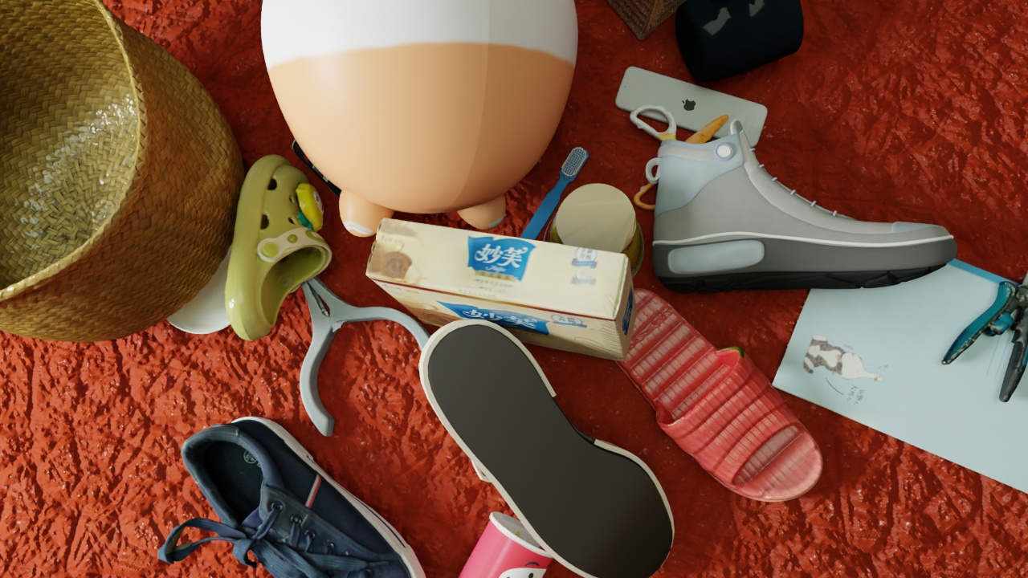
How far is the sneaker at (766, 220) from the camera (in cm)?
66.8
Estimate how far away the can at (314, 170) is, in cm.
74.8
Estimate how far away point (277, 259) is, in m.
0.650
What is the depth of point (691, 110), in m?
0.733
